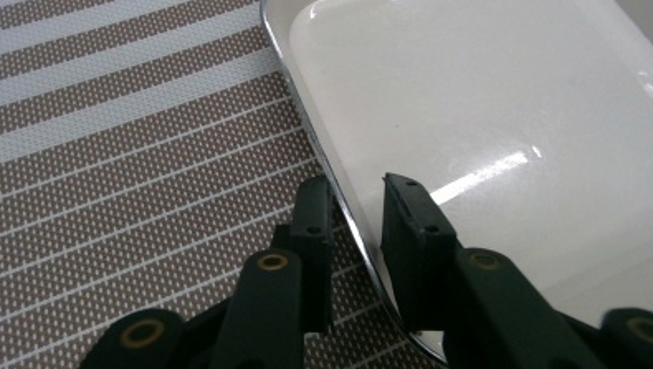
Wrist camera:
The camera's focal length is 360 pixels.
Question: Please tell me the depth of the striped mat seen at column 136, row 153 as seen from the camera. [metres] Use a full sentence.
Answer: In camera coordinates, the striped mat seen at column 136, row 153 has a depth of 0.119 m.

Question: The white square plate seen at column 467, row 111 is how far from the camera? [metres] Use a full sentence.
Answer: The estimated depth of the white square plate seen at column 467, row 111 from the camera is 0.129 m.

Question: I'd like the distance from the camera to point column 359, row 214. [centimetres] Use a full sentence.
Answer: Point column 359, row 214 sits 10.6 cm from the camera.

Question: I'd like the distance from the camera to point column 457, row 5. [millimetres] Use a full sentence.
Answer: Seen from the camera, point column 457, row 5 lies at a depth of 146 mm.

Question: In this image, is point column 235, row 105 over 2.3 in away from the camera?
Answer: Yes

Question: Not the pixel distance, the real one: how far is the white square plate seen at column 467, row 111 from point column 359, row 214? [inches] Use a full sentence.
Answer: The estimated distance from point column 359, row 214 to the white square plate seen at column 467, row 111 is 2.3 in.

